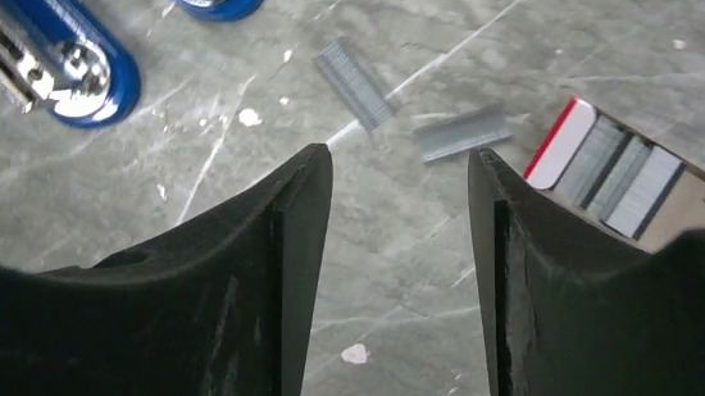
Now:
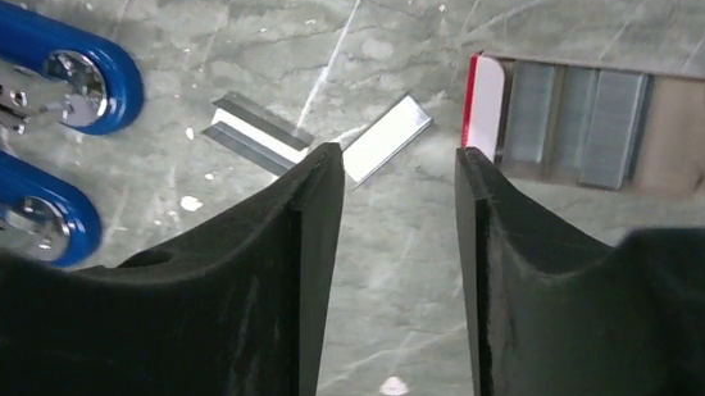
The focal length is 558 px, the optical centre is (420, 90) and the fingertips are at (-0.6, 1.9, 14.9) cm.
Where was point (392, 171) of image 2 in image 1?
[456, 161]
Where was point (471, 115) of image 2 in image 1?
[550, 143]
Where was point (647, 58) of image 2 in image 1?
[681, 151]
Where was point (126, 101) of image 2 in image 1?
[249, 1]
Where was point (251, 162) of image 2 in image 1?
[336, 104]
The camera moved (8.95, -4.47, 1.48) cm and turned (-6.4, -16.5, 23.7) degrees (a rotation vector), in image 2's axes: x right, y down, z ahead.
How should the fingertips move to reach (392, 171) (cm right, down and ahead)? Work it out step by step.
In image 1: (456, 161)
Lens distortion: small
Corrected for the turn = (456, 161) rotated by (6.4, 16.5, -23.7) degrees = (635, 46)
Parallax in x = 635 - 392 = 243 px
Pixels from centre = 635 - 420 = 215 px
Depth = (focal length · move right - pixels from centre · move ahead) / parallax = (558 · 8.95 - 215 · 1.48) / 243 = (4994.1 - 318.2) / 243 = 4675.9 / 243 = 19.2 cm
Right of the camera = (x - centre x) · depth / focal length = (392 - 420) · 19.2 / 558 = -1.0 cm
Down from the camera = (y - centre y) · depth / focal length = (171 - 90) · 19.2 / 558 = 2.8 cm
Offset = (right, down, depth) - fingertips = (-1.0, 2.8, 19.2) - (-0.6, 1.9, 14.9) = (-0.4, 0.9, 4.3) cm
Is that point where the fingertips would close? no
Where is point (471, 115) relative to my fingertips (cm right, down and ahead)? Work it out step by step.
In image 1: (550, 143)
Lens distortion: small
Corrected for the turn = (550, 143) rotated by (6.4, 16.5, -23.7) degrees = (731, -15)
Parallax in x = 731 - 471 = 260 px
Pixels from centre = 731 - 420 = 311 px
Depth = (focal length · move right - pixels from centre · move ahead) / parallax = (558 · 8.95 - 311 · 1.48) / 260 = (4994.1 - 460.28) / 260 = 4533.82 / 260 = 17.4 cm
Right of the camera = (x - centre x) · depth / focal length = (471 - 420) · 17.4 / 558 = 1.6 cm
Down from the camera = (y - centre y) · depth / focal length = (115 - 90) · 17.4 / 558 = 0.8 cm
Offset = (right, down, depth) - fingertips = (1.6, 0.8, 17.4) - (-0.6, 1.9, 14.9) = (2.2, -1.1, 2.5) cm
Is that point where the fingertips would close? no
